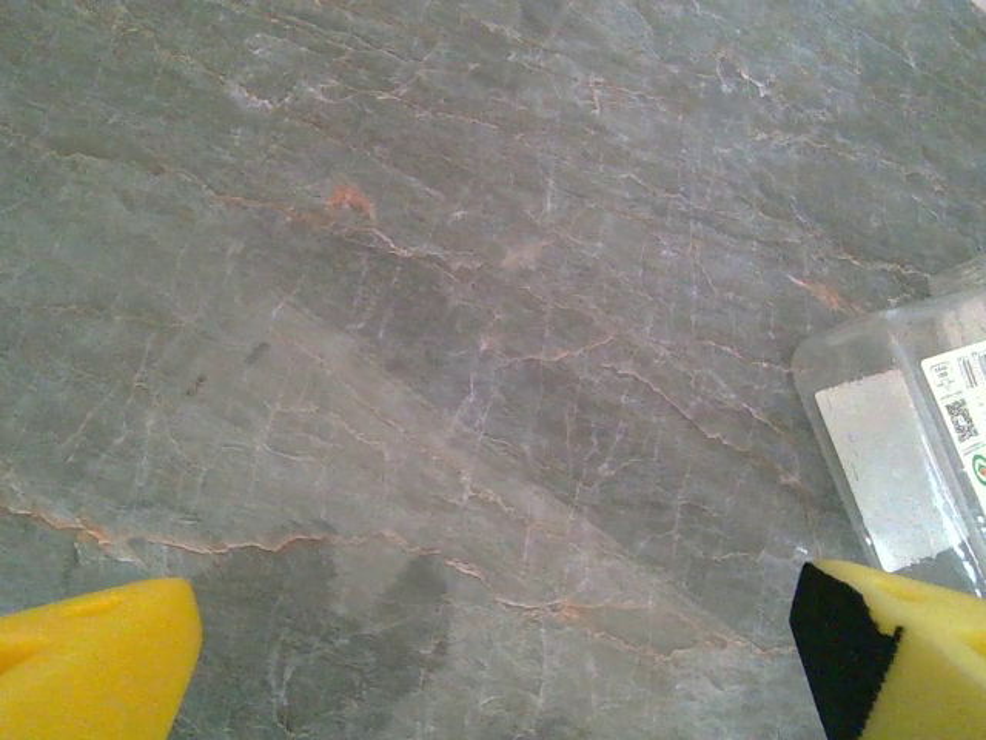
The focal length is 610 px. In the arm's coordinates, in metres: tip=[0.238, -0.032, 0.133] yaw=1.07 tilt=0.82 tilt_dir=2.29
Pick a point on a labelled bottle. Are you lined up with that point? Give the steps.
Labelled bottle: pixel (909, 447)
Where the gripper would land if lowered vertically: (373, 577)
Gap right in the image ≈ 0.203 m
Gap up in the image ≈ 0.046 m
Image right, in the arm's axes = (cos(yaw), sin(yaw)) = (cos(1.07), sin(1.07)) = (0.480, 0.877)
Image up, in the arm's axes = (-sin(yaw), cos(yaw)) = (-0.877, 0.480)
Move = gap right × image right + gap up × image up = 0.203 × (0.480, 0.877) + 0.046 × (-0.877, 0.480) = (0.057, 0.200) m
Goal = tip + move = (0.238, -0.032) + (0.057, 0.200) = (0.295, 0.168) m
Distance to move = √(0.057² + 0.200²) = 0.208 m
Lined up (within 0.02 m)? 0.208 ≥ 0.02, so no
